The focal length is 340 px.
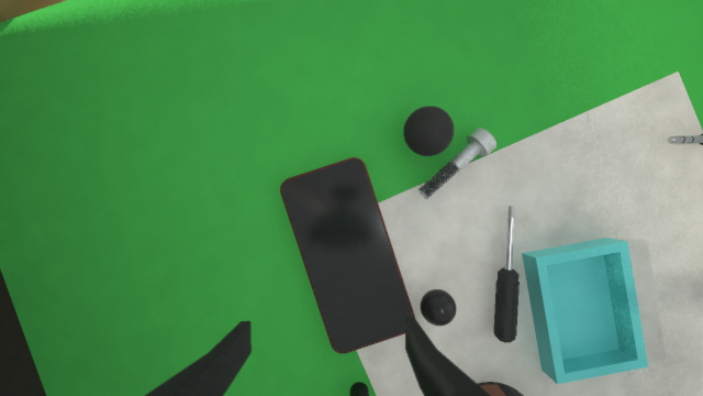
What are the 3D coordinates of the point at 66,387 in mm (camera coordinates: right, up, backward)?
(-245, -163, -290)

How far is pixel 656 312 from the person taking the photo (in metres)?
0.296

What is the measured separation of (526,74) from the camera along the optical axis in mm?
292

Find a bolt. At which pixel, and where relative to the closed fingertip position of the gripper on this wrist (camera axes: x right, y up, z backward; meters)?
[476, 145], offset (0.111, 0.100, -0.133)

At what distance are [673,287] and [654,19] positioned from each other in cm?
23.5

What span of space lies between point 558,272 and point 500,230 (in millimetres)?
61

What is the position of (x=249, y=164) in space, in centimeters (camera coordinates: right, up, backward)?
(-8.7, 2.9, -28.9)

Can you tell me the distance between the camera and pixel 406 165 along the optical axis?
29.2 centimetres

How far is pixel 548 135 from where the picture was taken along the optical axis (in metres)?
0.292

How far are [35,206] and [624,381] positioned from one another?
53.2 cm

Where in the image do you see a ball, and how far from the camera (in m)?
(438, 307), 0.264 m

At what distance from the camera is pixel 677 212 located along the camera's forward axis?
0.295m

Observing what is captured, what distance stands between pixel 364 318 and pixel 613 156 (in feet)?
0.845

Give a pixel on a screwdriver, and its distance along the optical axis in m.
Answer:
(506, 290), 0.277 m

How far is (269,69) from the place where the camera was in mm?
288

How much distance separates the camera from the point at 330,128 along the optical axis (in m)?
0.290

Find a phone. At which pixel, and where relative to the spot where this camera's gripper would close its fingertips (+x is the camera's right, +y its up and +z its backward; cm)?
(347, 254), offset (0.6, 1.0, -14.2)

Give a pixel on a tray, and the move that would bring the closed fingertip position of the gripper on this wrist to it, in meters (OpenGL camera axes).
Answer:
(584, 309), offset (0.212, -0.039, -0.151)

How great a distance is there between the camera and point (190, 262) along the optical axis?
0.290 metres
